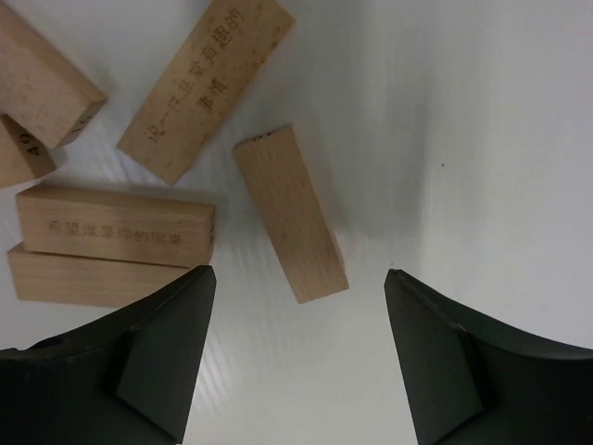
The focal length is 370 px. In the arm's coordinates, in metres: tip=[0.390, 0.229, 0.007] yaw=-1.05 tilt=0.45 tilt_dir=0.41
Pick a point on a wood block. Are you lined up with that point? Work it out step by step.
Wood block: at (235, 36)
Where the gripper would land: (295, 269)
Error right in the image ~ -0.018 m
Error up in the image ~ 0.089 m
Image right, in the arm's axes = (cos(yaw), sin(yaw)) = (cos(-1.05), sin(-1.05)) = (0.498, -0.867)
Image up, in the arm's axes = (-sin(yaw), cos(yaw)) = (0.867, 0.498)
Move = error right * image right + error up * image up = -0.018 * (0.498, -0.867) + 0.089 * (0.867, 0.498) = (0.068, 0.060) m
New position = tip + move = (0.390, 0.229) + (0.068, 0.060) = (0.458, 0.289) m
Length of the move = sqrt(0.068**2 + 0.060**2) = 0.091 m
Lined up (within 0.02 m)? 0.091 >= 0.02, so no
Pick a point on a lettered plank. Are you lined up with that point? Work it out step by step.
Lettered plank: at (56, 278)
Where the gripper would land: (295, 269)
Error right in the image ~ -0.101 m
Error up in the image ~ -0.002 m
Image right, in the arm's axes = (cos(yaw), sin(yaw)) = (cos(-1.05), sin(-1.05)) = (0.498, -0.867)
Image up, in the arm's axes = (-sin(yaw), cos(yaw)) = (0.867, 0.498)
Move = error right * image right + error up * image up = -0.101 * (0.498, -0.867) + (-0.002) * (0.867, 0.498) = (-0.052, 0.087) m
New position = tip + move = (0.390, 0.229) + (-0.052, 0.087) = (0.338, 0.316) m
Length of the move = sqrt((-0.052)**2 + 0.087**2) = 0.101 m
Lined up (within 0.02 m)? 0.101 >= 0.02, so no
